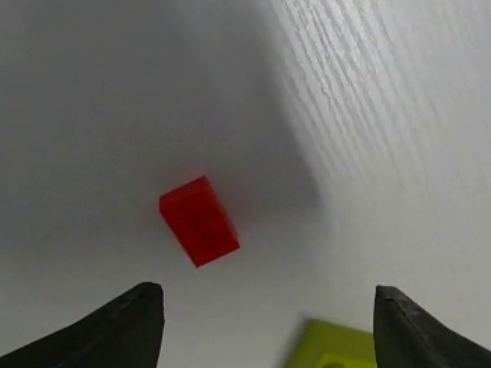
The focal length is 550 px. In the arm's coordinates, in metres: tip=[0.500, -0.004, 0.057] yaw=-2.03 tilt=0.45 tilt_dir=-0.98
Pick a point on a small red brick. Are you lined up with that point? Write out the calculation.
Small red brick: at (192, 210)
Where the gripper would land: (243, 232)
Error right in the image ≈ -0.016 m
Error up in the image ≈ 0.013 m
Image right, in the arm's axes = (cos(yaw), sin(yaw)) = (cos(-2.03), sin(-2.03)) = (-0.443, -0.896)
Image up, in the arm's axes = (-sin(yaw), cos(yaw)) = (0.896, -0.443)
Move = error right · image right + error up · image up = -0.016 · (-0.443, -0.896) + 0.013 · (0.896, -0.443) = (0.019, 0.009) m
New position = tip + move = (0.500, -0.004) + (0.019, 0.009) = (0.519, 0.005) m
Length of the move = √(0.019² + 0.009²) = 0.021 m
Lined up (within 0.02 m)? 0.021 ≥ 0.02, so no
